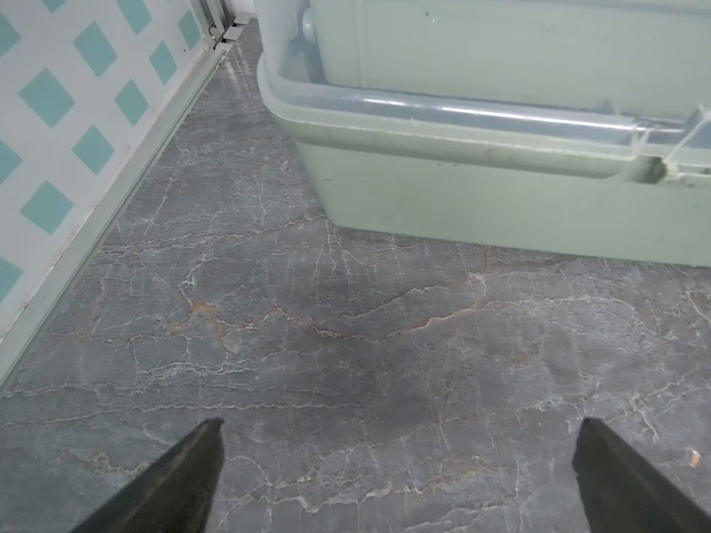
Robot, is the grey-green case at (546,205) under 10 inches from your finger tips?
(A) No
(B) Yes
(B)
